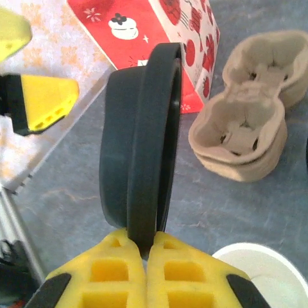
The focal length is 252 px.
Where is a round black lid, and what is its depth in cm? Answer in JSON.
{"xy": [142, 138], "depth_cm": 7.1}
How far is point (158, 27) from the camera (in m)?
0.322
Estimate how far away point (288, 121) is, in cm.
36.4
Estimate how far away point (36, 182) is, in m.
0.621
